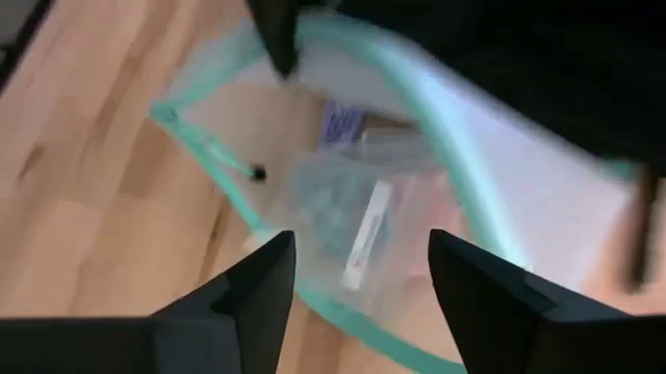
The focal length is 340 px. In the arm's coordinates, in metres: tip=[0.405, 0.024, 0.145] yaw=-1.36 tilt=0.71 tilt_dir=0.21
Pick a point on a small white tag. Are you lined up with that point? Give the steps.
Small white tag: pixel (380, 197)
Where the gripper would land if lowered vertically: (347, 283)
Offset right in the picture ≈ 0.022 m
Offset up in the picture ≈ 0.054 m
Picture right, in the arm's axes = (cos(yaw), sin(yaw)) = (cos(-1.36), sin(-1.36)) = (0.209, -0.978)
Picture up, in the arm's axes = (-sin(yaw), cos(yaw)) = (0.978, 0.209)
Move = offset right * picture right + offset up * picture up = 0.022 * (0.209, -0.978) + 0.054 * (0.978, 0.209) = (0.057, -0.010) m
New position = tip + move = (0.405, 0.024) + (0.057, -0.010) = (0.462, 0.014) m
Length of the move = sqrt(0.057^2 + (-0.010)^2) = 0.058 m
Lined up (within 0.02 m)? 0.058 >= 0.02, so no
